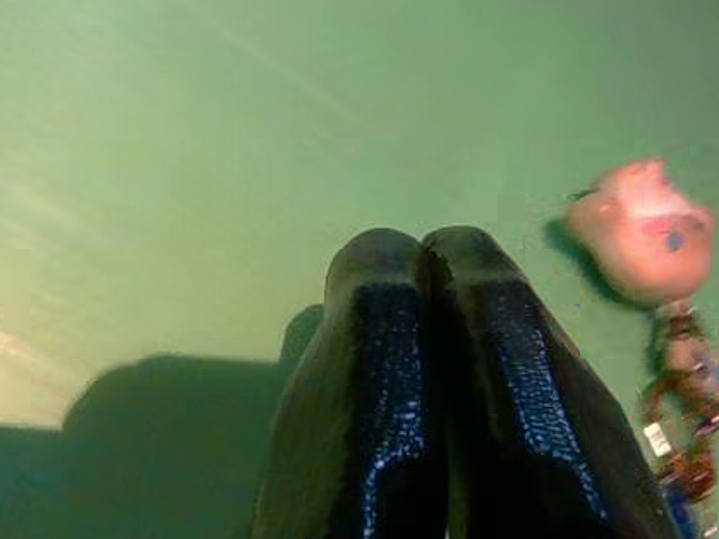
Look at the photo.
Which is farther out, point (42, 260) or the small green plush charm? not in view
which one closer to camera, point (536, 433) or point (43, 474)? point (536, 433)
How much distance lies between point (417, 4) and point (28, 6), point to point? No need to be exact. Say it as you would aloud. ninety-two millimetres
